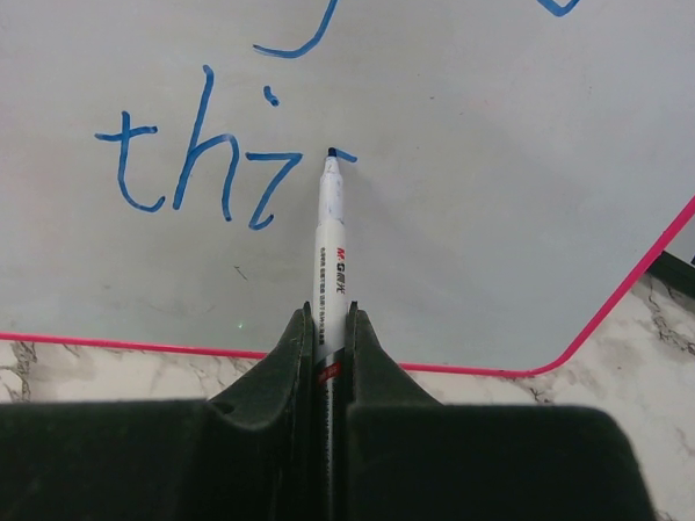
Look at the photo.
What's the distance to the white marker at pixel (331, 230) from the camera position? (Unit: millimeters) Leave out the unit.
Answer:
142
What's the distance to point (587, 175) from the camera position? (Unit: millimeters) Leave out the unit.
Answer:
162
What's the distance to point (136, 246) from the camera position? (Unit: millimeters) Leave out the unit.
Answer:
191
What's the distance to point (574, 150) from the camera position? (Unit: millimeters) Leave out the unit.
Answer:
155
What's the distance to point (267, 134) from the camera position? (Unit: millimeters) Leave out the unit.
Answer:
152
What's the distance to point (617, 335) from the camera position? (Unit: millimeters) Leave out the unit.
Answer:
271
